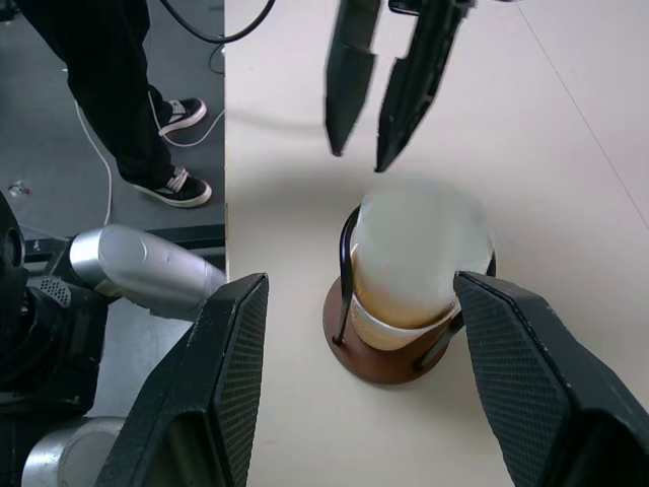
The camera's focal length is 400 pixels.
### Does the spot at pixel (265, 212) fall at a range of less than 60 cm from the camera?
yes

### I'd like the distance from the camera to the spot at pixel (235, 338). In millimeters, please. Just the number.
70

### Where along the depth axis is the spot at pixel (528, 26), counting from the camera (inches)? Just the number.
20.4

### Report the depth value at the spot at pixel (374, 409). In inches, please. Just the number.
11.6

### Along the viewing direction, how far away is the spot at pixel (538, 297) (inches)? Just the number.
3.2

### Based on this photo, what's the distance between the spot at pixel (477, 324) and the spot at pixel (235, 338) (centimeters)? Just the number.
5.5

